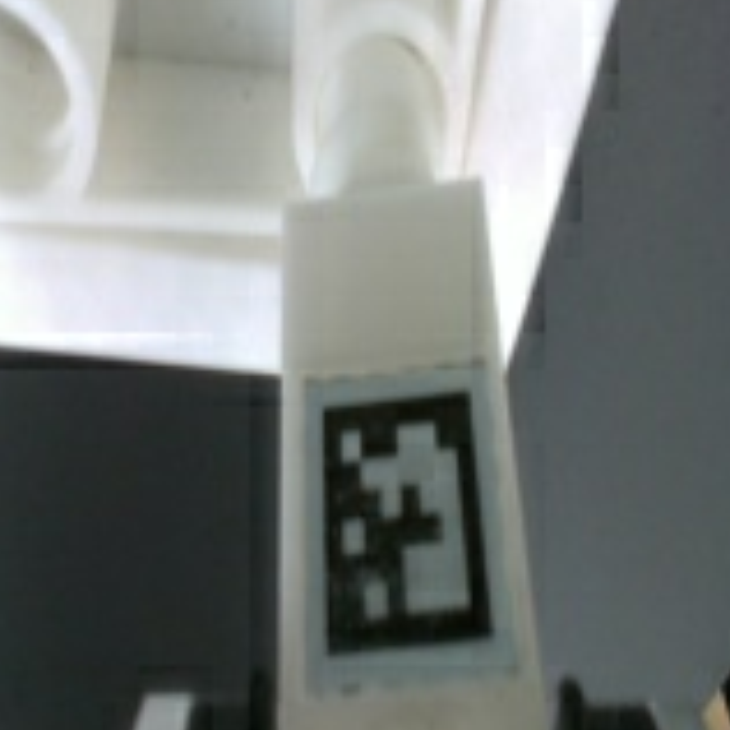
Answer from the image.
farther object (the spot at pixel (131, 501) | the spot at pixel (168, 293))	The spot at pixel (131, 501)
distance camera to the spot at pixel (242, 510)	0.24 meters
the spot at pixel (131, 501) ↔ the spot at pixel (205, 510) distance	0.02 meters
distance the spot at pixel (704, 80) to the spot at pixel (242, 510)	0.15 meters
